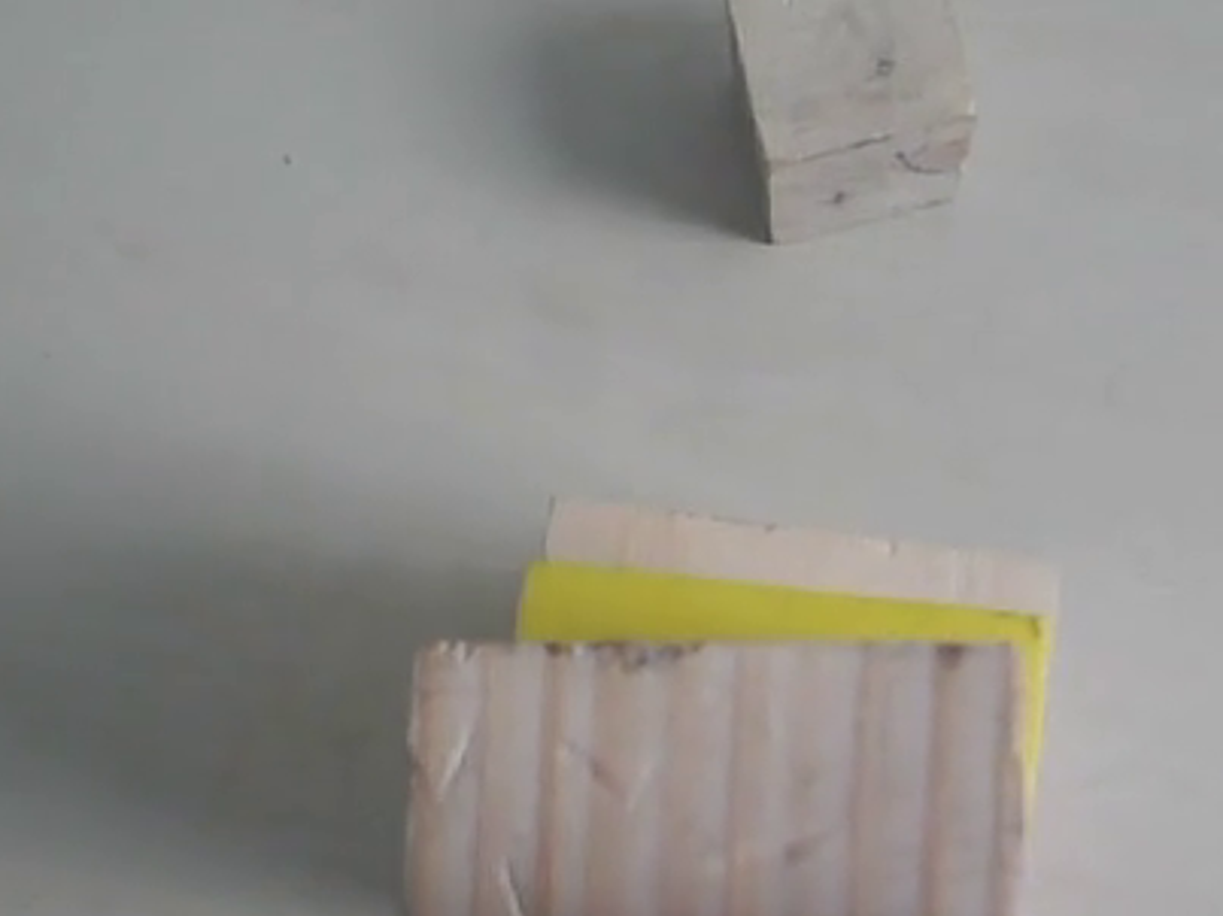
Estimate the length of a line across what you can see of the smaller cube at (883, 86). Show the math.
Real size ≈ 3.9 cm
Endpoints: (749, 112), (967, 71)
Apparent size = √((967 - 749)² + (112 - 71)²) = 222 px
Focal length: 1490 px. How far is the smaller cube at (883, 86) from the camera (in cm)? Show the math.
Distance from the camera = focal length × real size / apparent size = 1490 × 3.9 / 222 = 26.2 cm
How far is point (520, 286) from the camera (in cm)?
31.4
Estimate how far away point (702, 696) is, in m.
0.123
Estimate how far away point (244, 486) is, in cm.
31.4
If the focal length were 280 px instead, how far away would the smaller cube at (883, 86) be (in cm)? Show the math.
Distance from the camera = focal length × real size / apparent size = 280 × 3.9 / 222 = 4.9 cm
